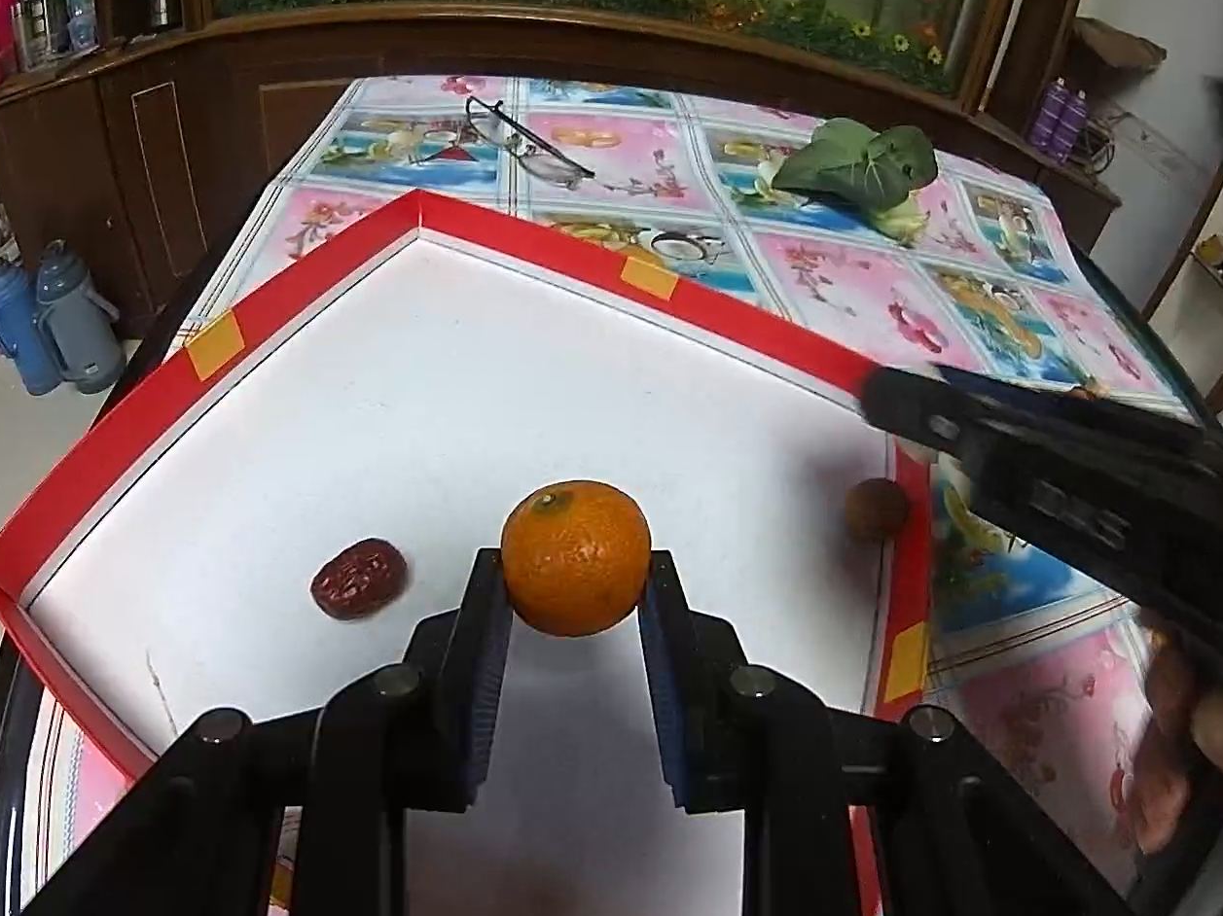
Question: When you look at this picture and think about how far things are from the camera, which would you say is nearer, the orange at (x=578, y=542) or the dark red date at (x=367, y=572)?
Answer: The orange.

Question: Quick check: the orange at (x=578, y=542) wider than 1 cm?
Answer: Yes.

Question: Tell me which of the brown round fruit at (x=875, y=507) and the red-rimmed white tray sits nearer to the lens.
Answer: The brown round fruit.

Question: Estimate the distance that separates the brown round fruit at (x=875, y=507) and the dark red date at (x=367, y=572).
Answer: About 16.3 cm.

